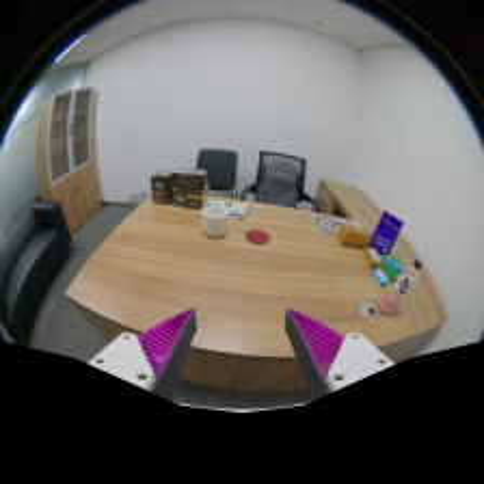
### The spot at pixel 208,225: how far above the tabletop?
~5.6 centimetres.

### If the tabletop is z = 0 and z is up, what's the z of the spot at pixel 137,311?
~0.0 centimetres.

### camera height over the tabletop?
~41.0 centimetres.

